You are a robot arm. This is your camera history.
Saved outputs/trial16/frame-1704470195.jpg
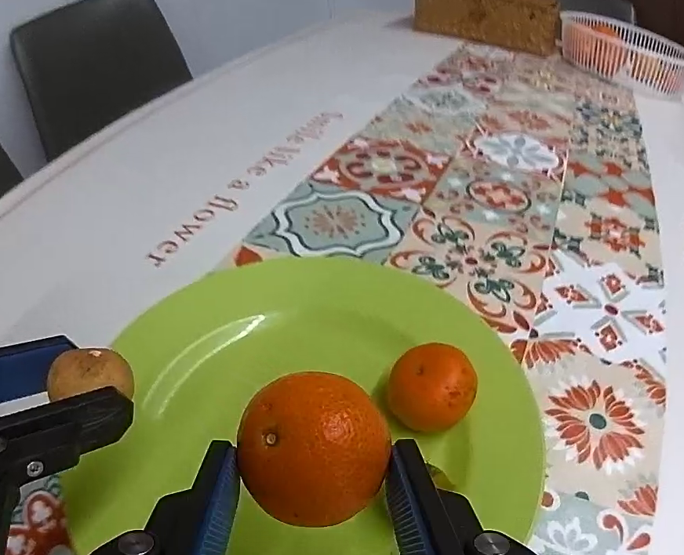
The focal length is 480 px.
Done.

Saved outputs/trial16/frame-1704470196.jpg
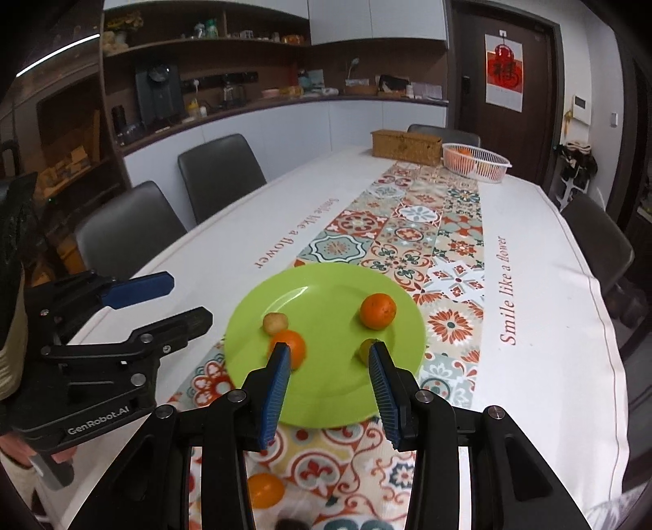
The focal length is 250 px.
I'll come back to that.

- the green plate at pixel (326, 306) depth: 30.8cm
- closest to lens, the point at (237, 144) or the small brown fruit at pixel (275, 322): the small brown fruit at pixel (275, 322)
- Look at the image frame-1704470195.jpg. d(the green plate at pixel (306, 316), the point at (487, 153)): 26.7cm
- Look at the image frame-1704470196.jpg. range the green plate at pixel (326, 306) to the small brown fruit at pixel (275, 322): 7.0cm
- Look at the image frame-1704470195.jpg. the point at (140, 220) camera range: 36.2cm
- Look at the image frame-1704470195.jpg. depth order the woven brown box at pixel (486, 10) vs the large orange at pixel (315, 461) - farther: the woven brown box
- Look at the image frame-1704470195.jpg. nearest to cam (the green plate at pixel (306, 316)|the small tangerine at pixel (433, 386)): the small tangerine
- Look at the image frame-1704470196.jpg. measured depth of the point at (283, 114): 125.1cm
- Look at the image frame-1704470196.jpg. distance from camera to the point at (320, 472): 16.9cm
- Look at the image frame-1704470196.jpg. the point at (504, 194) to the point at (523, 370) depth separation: 37.9cm
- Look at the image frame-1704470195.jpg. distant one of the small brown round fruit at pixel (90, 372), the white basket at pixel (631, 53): the white basket
